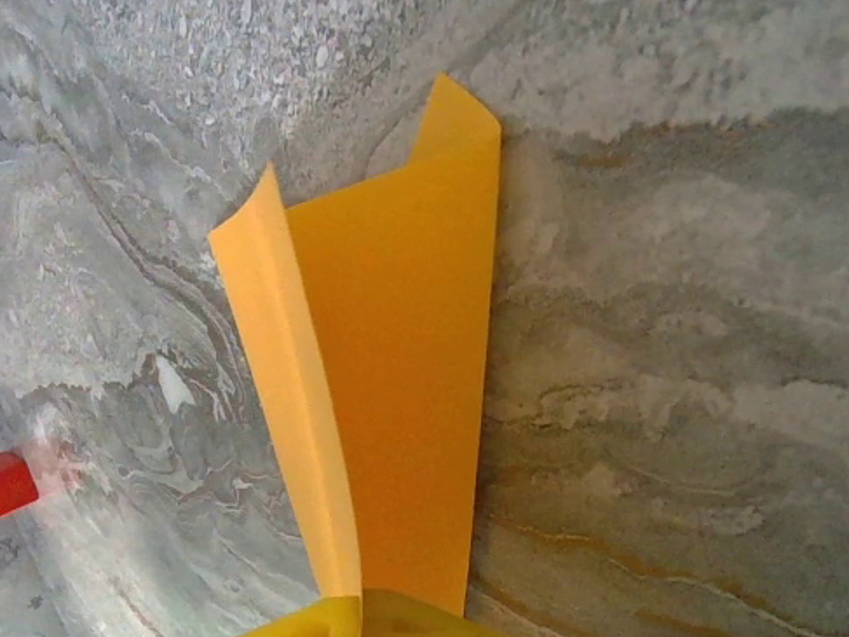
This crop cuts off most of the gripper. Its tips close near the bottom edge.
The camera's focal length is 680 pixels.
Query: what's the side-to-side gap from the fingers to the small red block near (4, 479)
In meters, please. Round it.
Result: 0.24 m to the left
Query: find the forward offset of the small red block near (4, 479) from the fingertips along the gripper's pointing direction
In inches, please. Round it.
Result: about 12 in
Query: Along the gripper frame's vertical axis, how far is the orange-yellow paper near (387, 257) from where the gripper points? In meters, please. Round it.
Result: 0.05 m up
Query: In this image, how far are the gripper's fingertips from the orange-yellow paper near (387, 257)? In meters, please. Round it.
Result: about 0.05 m
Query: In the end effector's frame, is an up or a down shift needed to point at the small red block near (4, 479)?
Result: down
